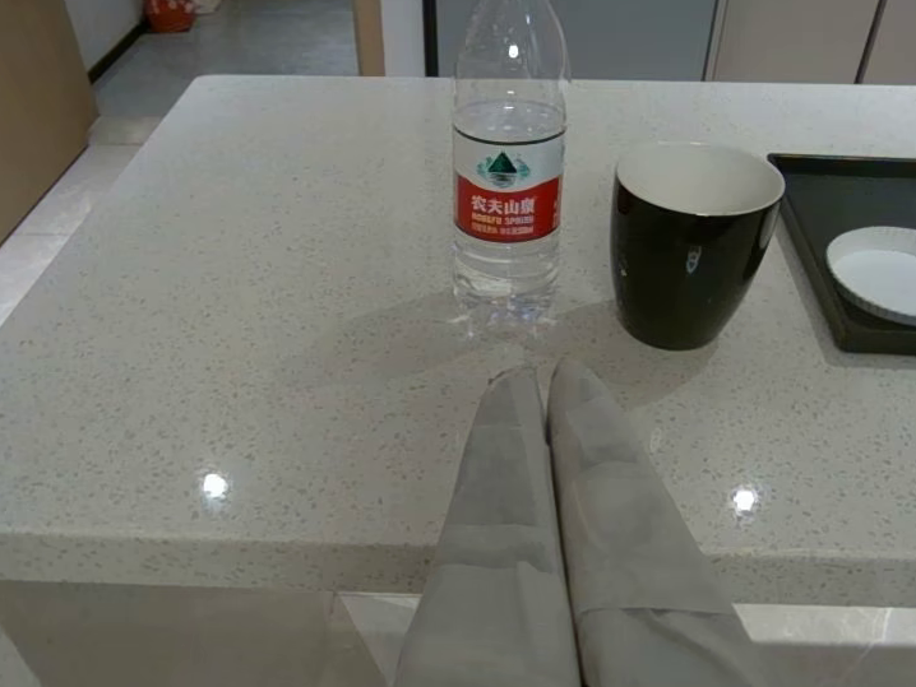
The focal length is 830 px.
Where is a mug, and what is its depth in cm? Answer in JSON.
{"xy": [695, 189], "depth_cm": 48.4}
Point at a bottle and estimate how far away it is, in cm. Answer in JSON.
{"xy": [513, 51], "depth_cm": 40.6}
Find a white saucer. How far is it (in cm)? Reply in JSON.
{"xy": [910, 274], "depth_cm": 53.7}
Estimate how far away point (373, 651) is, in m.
1.287
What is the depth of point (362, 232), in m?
0.589
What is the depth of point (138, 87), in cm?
299.8
